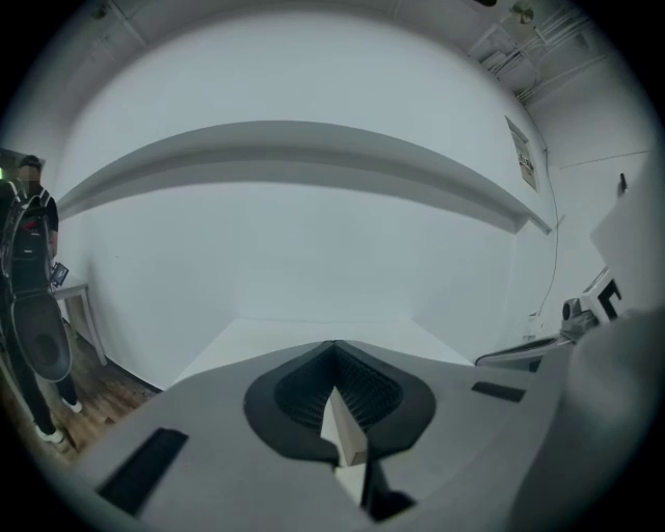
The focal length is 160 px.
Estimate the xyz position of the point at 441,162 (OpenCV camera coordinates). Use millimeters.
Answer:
(467, -450, 529)

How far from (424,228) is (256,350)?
82.3 cm

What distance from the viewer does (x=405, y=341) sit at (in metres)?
0.507

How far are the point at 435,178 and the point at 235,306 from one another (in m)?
1.115

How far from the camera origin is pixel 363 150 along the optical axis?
1.814 feet

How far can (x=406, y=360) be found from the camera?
0.075 m

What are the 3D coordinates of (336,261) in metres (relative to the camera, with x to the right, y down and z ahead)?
(0.010, -0.019, 0.622)

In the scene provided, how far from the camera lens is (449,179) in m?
0.643

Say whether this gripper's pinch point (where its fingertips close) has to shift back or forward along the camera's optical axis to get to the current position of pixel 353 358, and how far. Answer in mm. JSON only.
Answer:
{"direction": "back", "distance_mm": 25}

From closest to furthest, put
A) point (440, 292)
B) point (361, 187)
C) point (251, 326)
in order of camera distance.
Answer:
point (251, 326)
point (361, 187)
point (440, 292)

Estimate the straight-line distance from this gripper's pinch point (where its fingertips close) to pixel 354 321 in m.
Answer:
0.586

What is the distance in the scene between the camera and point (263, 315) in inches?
23.80

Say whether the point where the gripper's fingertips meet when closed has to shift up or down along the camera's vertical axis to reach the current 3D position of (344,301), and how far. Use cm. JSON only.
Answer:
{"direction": "down", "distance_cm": 9.6}

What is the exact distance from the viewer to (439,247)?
26.90 inches

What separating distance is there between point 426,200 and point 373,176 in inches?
11.18

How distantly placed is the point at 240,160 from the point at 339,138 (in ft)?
1.372

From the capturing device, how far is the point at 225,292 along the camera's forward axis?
0.576 metres

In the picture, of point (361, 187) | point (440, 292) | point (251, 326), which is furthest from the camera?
point (440, 292)

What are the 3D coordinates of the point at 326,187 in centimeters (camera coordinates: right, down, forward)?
(-2.7, -31.6, 59.0)

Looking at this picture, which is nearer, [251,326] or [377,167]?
[251,326]

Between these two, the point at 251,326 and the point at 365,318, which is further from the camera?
the point at 365,318

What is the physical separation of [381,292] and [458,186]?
0.733 metres

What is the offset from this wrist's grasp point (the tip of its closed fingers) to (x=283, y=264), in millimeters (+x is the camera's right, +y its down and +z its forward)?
(-205, -60, 486)

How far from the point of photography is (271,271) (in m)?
0.593

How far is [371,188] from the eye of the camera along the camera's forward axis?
61.3cm

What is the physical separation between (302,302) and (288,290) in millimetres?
78

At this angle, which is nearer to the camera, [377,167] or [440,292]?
[377,167]
